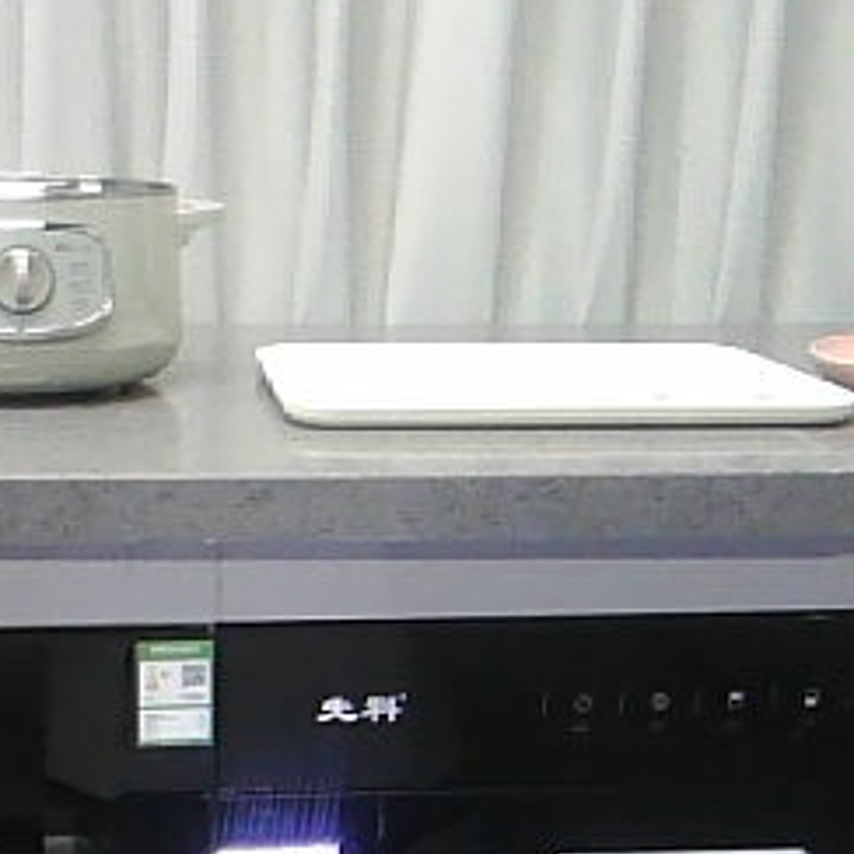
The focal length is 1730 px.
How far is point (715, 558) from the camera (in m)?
1.011
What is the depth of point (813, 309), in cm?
162.0
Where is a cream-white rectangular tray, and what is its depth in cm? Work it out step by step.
Pixel: (330, 383)
Edges: (271, 385), (841, 385)
Apparent span = 841 - 271 = 570 px
Actual span ≈ 38.7 cm
Depth = focal length · actual span / apparent span = 1730 · 38.7 / 570 = 117.5 cm
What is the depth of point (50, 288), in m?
1.099
